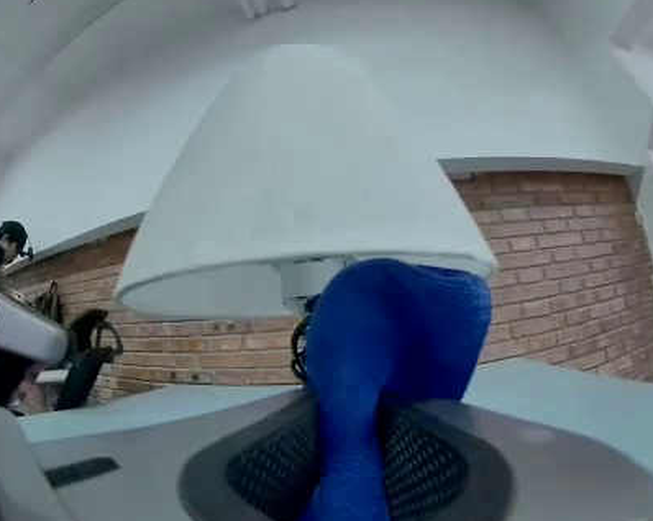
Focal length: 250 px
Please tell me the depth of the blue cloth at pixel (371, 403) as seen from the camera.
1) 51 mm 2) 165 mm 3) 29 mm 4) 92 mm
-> 4
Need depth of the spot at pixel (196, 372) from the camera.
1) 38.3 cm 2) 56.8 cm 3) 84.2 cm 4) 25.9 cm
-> 3
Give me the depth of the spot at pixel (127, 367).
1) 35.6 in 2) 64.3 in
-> 1
